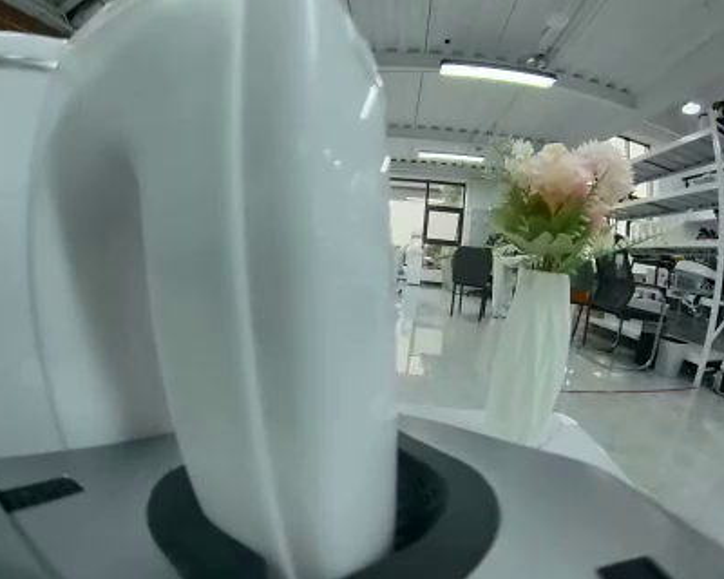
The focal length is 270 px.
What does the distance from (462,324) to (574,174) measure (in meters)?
2.830

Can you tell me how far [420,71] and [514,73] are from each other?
990 millimetres

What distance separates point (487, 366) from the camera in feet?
5.899

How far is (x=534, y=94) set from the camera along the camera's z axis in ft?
8.960

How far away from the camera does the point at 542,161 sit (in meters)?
0.218

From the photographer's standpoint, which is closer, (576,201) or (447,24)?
(576,201)

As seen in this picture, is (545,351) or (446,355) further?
(446,355)

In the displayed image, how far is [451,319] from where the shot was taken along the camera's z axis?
9.949ft

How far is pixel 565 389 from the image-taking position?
1.400 metres

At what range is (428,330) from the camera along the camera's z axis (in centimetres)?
256.9

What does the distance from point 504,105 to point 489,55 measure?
1129mm

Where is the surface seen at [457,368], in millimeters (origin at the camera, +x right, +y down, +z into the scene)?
(629, 521, 1752)

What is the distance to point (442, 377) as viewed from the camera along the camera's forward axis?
161.5 cm

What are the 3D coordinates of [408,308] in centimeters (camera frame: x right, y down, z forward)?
(58.3, 24.2, 343.9)

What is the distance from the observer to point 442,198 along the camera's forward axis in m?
4.812

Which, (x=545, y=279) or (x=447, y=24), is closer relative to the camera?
(x=545, y=279)

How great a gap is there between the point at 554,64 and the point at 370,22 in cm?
204.0

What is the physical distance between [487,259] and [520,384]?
2.818m

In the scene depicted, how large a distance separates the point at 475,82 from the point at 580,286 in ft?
8.692

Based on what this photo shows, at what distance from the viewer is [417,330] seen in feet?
8.315

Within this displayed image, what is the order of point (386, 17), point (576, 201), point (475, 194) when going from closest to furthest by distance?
point (576, 201)
point (386, 17)
point (475, 194)

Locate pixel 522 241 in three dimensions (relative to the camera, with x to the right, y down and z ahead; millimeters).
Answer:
(156, -44, 246)

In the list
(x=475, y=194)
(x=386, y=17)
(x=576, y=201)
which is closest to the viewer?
(x=576, y=201)
